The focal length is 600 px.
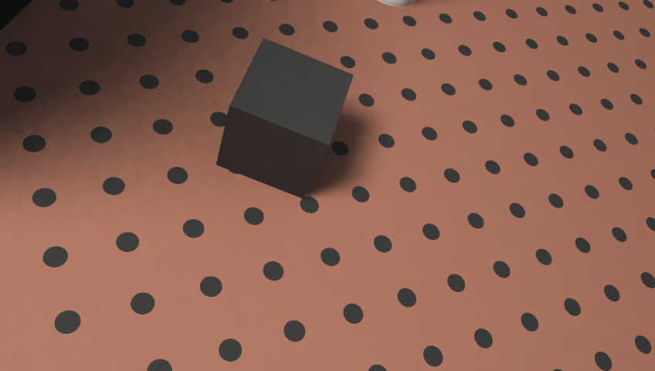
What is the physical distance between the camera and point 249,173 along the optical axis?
12.60 inches

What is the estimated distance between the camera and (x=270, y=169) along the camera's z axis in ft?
1.024

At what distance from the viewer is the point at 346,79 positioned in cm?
31.1

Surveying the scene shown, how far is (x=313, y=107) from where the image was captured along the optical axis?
0.295 metres

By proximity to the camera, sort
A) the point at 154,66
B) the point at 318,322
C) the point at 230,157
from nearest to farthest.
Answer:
1. the point at 318,322
2. the point at 230,157
3. the point at 154,66

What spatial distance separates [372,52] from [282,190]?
0.132m

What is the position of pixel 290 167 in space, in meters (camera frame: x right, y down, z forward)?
(-0.019, -0.009, 0.306)

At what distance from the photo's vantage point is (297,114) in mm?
290

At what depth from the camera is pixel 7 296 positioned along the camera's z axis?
258 millimetres

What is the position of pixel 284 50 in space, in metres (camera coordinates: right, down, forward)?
(-0.022, -0.069, 0.310)

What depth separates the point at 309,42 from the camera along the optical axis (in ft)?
1.282

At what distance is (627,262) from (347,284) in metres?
0.183

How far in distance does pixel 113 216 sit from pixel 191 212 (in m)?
0.037

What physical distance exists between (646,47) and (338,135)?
0.305 m

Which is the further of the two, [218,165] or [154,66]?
[154,66]

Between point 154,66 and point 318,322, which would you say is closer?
point 318,322

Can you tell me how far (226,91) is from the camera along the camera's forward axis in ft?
1.148

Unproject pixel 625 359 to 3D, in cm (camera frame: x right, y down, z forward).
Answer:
(16.3, 9.5, 32.9)

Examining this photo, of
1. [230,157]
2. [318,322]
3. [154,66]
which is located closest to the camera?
[318,322]

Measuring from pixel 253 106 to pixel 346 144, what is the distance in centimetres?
8.4

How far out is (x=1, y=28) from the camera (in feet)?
1.075

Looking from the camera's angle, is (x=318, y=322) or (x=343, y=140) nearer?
(x=318, y=322)

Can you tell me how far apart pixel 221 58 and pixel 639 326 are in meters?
0.289
